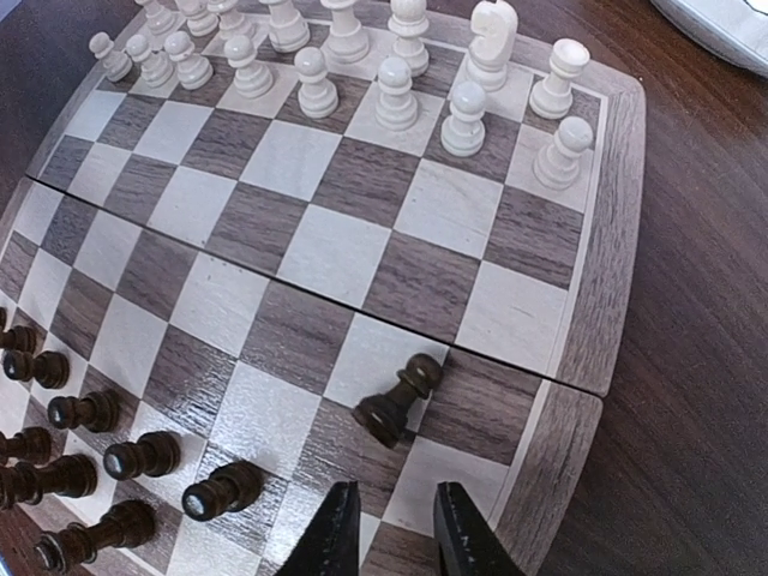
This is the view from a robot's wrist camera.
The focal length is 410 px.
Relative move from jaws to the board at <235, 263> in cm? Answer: 5.5 centimetres to the left, 4.0 centimetres up and 6.2 centimetres forward
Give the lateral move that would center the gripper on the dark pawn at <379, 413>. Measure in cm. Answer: 0.4 centimetres to the left
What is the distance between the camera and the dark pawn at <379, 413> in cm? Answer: approximately 10.6 centimetres
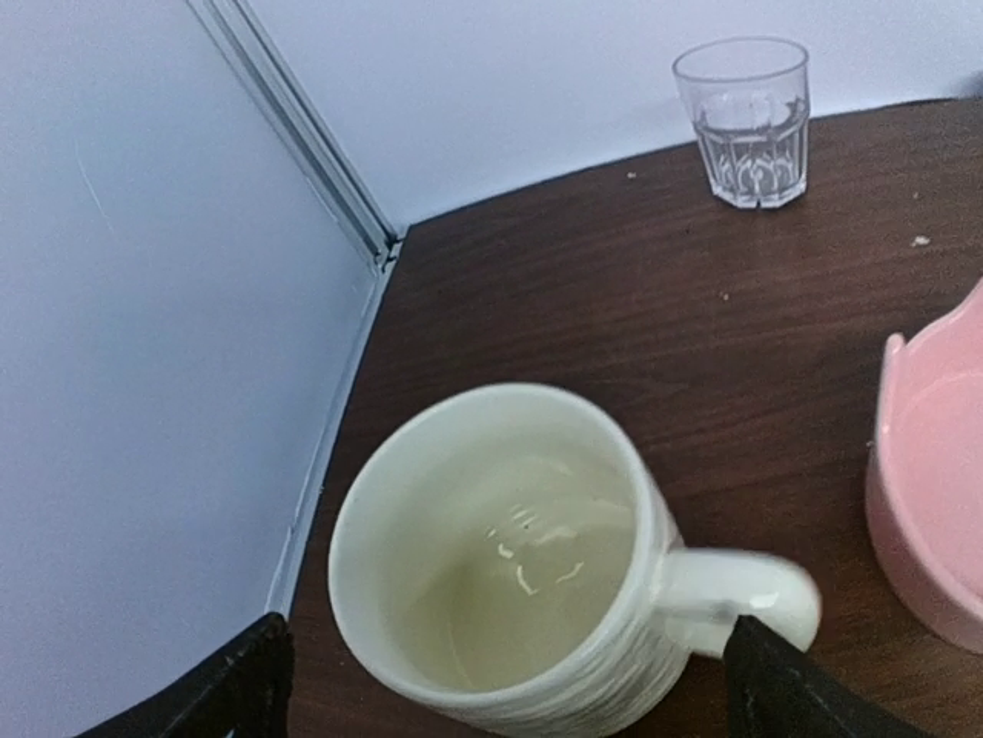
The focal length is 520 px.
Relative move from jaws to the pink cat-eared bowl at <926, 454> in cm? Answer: 15.6 centimetres to the right, 0.2 centimetres up and 6.3 centimetres forward
